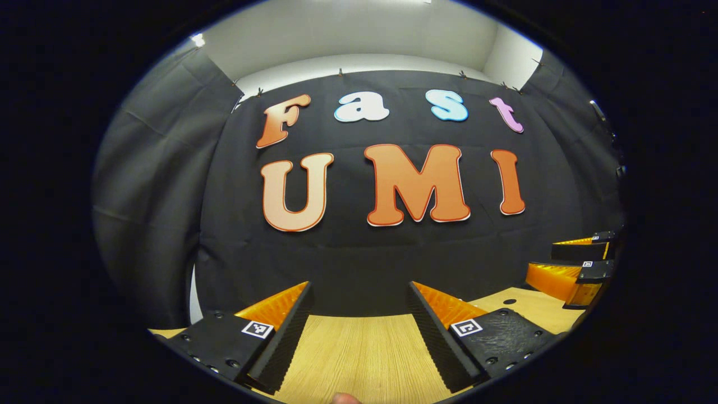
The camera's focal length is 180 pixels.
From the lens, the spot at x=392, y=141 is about 60.7 cm away.
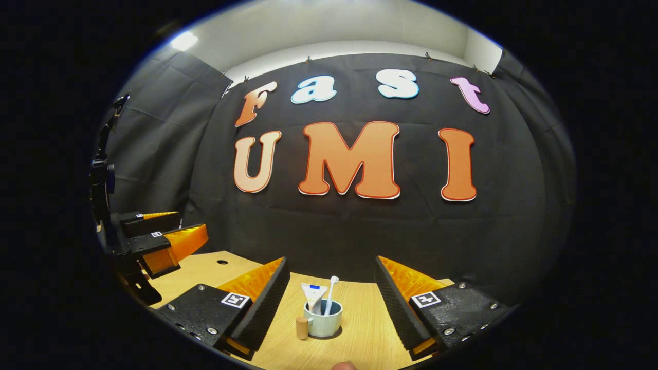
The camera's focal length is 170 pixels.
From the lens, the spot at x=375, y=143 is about 52.0 cm away.
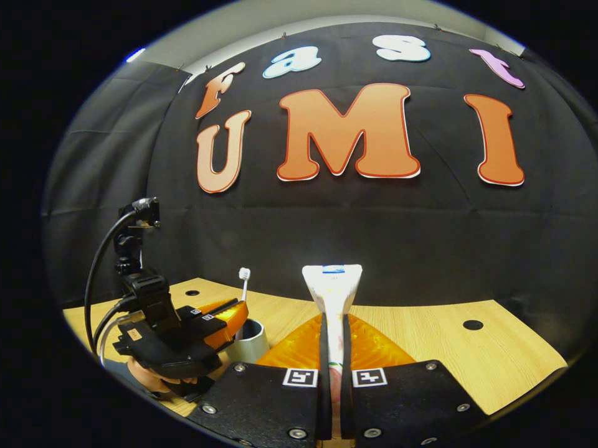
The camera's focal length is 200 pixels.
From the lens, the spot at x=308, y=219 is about 50.3 cm away.
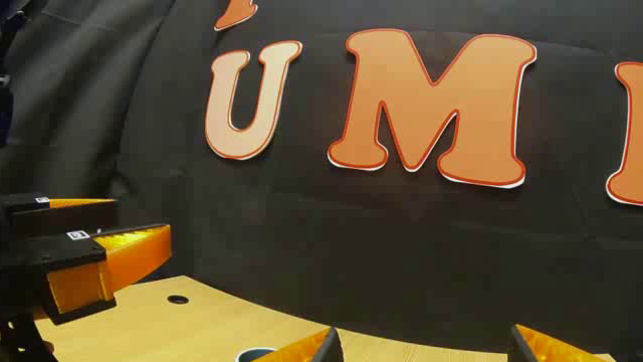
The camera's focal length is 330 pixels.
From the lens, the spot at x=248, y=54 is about 73.1 cm away.
